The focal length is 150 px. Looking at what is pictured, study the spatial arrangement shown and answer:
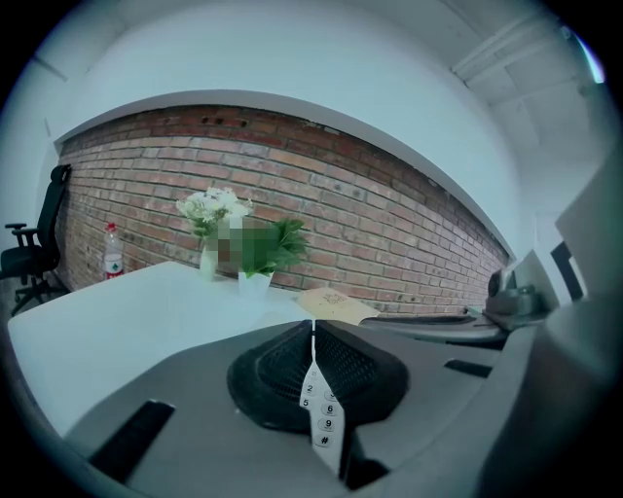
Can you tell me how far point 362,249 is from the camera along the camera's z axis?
0.618 metres

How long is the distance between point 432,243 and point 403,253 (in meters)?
0.234

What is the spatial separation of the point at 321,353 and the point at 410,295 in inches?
32.29

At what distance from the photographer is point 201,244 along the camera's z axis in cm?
50.4

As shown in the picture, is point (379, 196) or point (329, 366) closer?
point (329, 366)

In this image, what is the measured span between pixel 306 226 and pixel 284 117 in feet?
1.589

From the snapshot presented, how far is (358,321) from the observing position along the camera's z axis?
13.87 inches

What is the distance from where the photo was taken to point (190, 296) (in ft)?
1.068

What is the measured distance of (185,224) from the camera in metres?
0.482

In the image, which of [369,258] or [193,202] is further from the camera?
[369,258]

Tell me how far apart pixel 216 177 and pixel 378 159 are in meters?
0.698

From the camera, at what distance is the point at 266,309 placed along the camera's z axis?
1.286ft

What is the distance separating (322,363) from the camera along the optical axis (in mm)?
95

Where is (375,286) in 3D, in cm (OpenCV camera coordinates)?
(29.6, 17.8, 65.1)

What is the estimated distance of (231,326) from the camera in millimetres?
281

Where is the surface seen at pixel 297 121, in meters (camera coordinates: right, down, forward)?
(-0.063, -0.541, 0.505)

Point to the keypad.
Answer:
[320,413]

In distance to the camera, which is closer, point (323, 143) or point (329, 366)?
point (329, 366)
